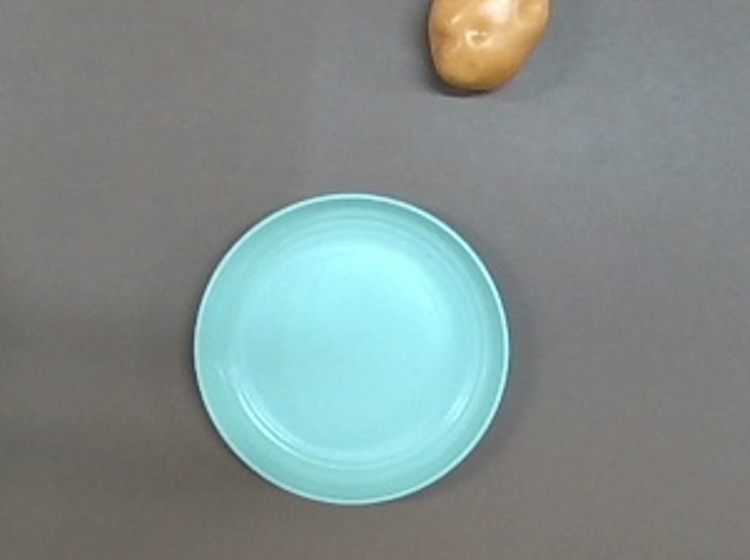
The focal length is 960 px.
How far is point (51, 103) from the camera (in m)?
0.609
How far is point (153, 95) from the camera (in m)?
0.608
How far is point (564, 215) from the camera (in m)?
0.617
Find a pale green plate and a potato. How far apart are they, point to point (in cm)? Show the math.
Pale green plate: at (352, 347), depth ~ 61.8 cm
Potato: at (487, 13), depth ~ 55.3 cm
Difference in the image plane ~ 21.0 cm
Depth difference = 61.8 - 55.3 = 6.5 cm
Total distance = sqrt(difference in the image plane**2 + depth difference**2) = sqrt(21.0**2 + 6.5**2) = 22.0 cm
